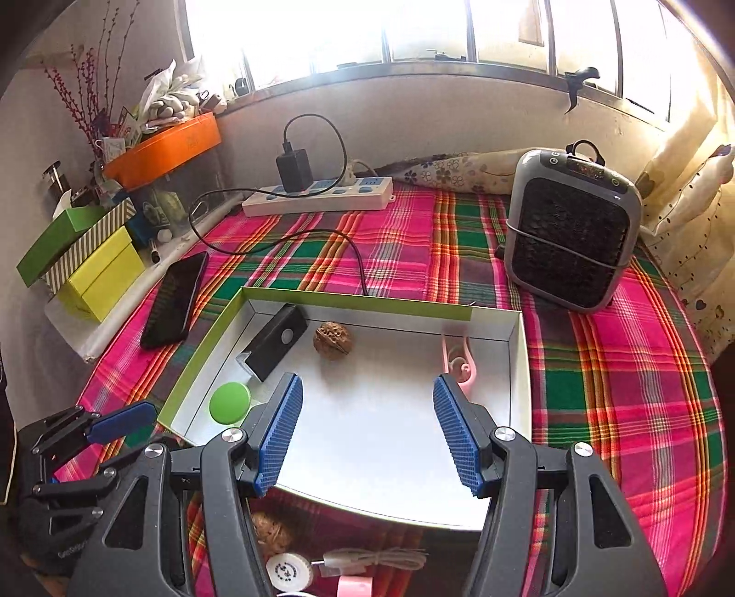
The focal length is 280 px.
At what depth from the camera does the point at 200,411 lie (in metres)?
0.195

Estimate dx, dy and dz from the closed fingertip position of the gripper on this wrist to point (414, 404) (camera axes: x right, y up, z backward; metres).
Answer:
(0.032, -0.030, -0.055)

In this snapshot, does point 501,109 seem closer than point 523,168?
No

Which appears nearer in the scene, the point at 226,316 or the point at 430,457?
the point at 430,457

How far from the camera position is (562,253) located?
188 millimetres

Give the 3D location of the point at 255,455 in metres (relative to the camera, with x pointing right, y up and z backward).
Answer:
(-0.032, -0.043, -0.069)

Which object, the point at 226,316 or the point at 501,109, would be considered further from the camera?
the point at 501,109

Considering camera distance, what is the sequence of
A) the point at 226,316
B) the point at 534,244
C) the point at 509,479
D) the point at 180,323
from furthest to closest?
the point at 180,323 → the point at 226,316 → the point at 534,244 → the point at 509,479

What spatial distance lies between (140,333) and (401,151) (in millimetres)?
492

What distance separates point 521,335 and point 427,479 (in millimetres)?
113

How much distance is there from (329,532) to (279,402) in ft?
0.354

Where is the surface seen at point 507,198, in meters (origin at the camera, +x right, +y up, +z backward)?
(0.225, 0.174, -0.384)

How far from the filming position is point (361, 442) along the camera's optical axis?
0.558ft

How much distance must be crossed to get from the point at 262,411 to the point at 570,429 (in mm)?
196

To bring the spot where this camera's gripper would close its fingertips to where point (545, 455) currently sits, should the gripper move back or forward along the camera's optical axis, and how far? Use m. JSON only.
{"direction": "back", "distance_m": 0.064}

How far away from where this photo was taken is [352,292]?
0.272 m

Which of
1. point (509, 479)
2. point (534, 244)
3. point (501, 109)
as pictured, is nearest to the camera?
point (509, 479)

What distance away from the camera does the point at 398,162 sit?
44.7 cm

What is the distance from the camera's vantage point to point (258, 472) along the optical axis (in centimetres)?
6.6

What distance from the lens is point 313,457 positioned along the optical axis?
0.545ft

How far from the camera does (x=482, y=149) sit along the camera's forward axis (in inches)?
15.30

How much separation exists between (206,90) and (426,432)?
63.4 cm

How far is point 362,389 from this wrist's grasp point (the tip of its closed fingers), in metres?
0.072

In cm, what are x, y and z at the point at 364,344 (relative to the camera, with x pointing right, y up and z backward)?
(-0.1, -2.9, -22.5)

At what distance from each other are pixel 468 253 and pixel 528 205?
0.108 m

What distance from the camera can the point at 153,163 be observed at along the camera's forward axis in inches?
13.44

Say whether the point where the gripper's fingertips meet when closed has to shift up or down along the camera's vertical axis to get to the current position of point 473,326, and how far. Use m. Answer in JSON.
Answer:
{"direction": "up", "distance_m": 0.023}
